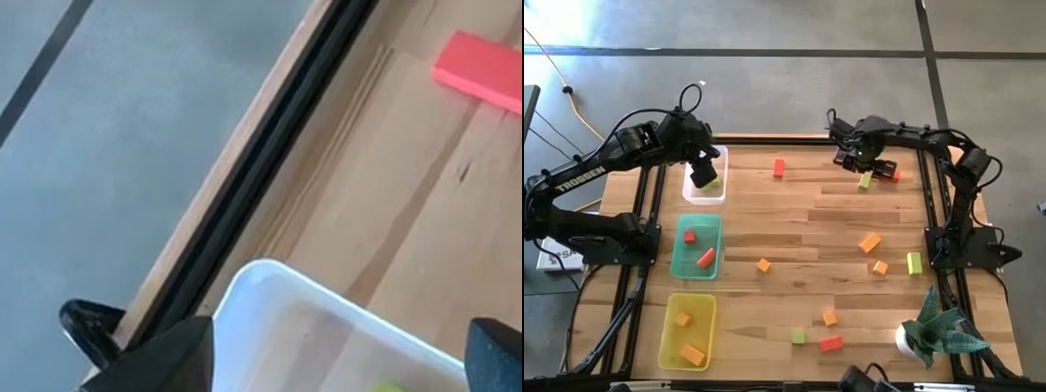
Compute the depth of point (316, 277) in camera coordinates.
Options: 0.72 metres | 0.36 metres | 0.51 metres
0.36 metres

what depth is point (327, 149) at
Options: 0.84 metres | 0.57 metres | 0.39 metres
0.39 metres

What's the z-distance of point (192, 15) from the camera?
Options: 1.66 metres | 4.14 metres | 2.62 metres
1.66 metres

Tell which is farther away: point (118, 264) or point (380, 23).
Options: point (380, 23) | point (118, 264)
point (118, 264)

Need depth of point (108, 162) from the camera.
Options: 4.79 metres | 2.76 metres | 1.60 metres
1.60 metres

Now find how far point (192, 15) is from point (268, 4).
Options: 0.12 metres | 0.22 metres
0.22 metres

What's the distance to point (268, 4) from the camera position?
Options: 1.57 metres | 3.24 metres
1.57 metres

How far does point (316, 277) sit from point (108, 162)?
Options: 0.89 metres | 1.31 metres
1.31 metres

